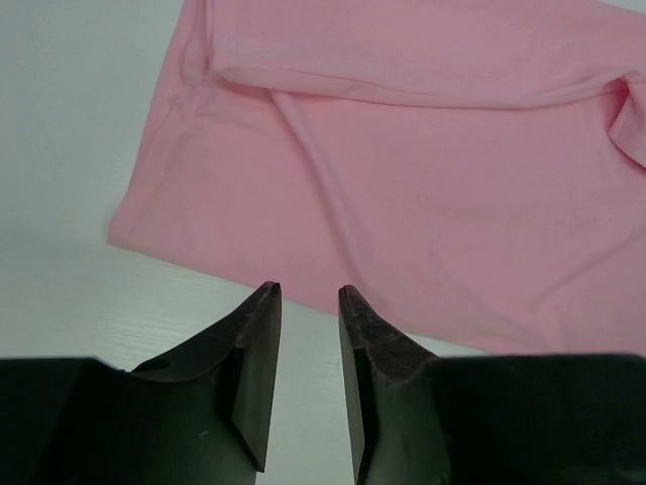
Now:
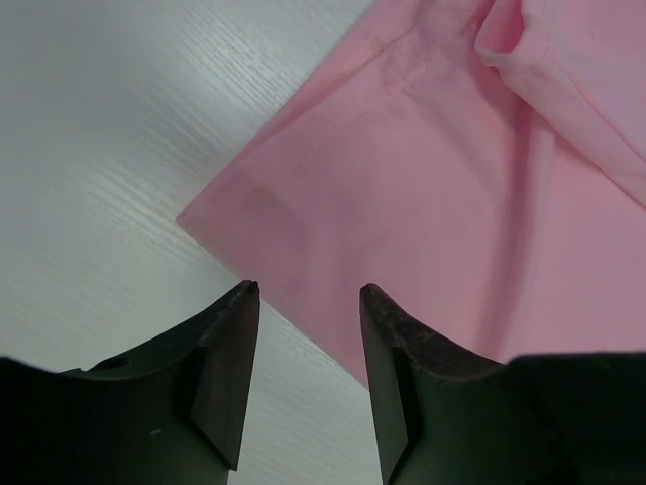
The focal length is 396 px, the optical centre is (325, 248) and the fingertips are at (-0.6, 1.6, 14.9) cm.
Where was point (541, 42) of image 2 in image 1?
[226, 55]
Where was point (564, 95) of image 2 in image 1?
[259, 72]
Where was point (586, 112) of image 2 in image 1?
[284, 73]
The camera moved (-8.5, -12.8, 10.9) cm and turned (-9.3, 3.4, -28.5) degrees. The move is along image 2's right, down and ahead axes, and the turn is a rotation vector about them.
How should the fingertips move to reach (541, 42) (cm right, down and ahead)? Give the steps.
Same point in image 1: (226, 55)
Lens distortion: small
With the camera's turn undone = (226, 55) rotated by (9.3, -3.4, 28.5) degrees = (324, -66)
Parallax in x = 324 − 541 = -217 px
Pixels from centre = 324 − 325 = -1 px
Depth = (focal length × move right − pixels from centre × move ahead) / parallax = (396 × (-8.5) − (-1) × 10.9) / (-217) = (-3366 − (-10.9)) / (-217) = -3355.1 / (-217) = 15.5 cm
Right of the camera ≈ 8.6 cm
Down from the camera ≈ -8.1 cm
From the fingertips = (right, down, depth) − fingertips = (8.6, -8.1, 15.5) − (-0.6, 1.6, 14.9) = (9.2, -9.7, 0.6) cm
Would closing now pinch that exact spot? no
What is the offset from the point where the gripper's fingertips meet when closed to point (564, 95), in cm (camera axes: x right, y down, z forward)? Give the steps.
Same point in image 1: (259, 72)
Lens distortion: small
With the camera's turn undone = (259, 72) rotated by (9.3, -3.4, 28.5) degrees = (347, -28)
Parallax in x = 347 − 564 = -217 px
Pixels from centre = 347 − 325 = 22 px
Depth = (focal length × move right − pixels from centre × move ahead) / parallax = (396 × (-8.5) − 22 × 10.9) / (-217) = (-3366 − 239.8) / (-217) = -3605.8 / (-217) = 16.6 cm
Right of the camera ≈ 10.2 cm
Down from the camera ≈ -6.5 cm
From the fingertips = (right, down, depth) − fingertips = (10.2, -6.5, 16.6) − (-0.6, 1.6, 14.9) = (10.8, -8.1, 1.7) cm
Would closing now pinch that exact spot? no
